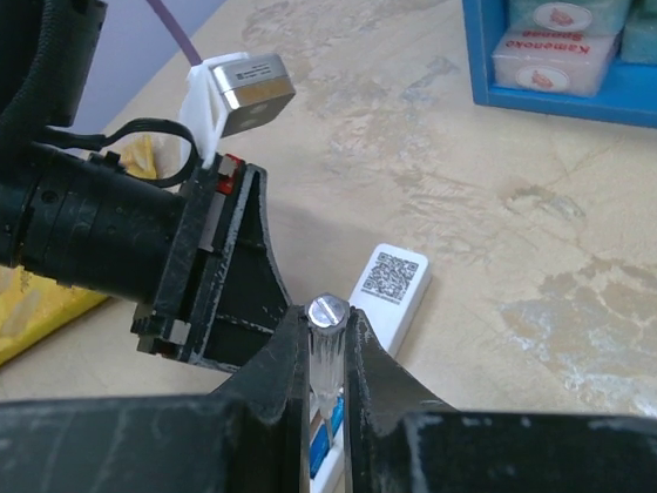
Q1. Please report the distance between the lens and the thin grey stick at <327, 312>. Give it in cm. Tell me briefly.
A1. Estimated at 13.0 centimetres.

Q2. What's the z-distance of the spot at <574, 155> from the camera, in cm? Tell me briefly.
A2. Estimated at 29.9 centimetres.

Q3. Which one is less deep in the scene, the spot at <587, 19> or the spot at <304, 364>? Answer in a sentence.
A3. The spot at <304, 364> is nearer the lens.

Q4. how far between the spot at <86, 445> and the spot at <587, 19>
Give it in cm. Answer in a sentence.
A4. My estimate is 34.7 centimetres.

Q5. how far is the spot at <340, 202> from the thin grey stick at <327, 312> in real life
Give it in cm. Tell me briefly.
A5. Around 22.2 centimetres.

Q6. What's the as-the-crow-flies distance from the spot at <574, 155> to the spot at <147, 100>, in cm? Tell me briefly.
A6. Just about 45.0 centimetres.

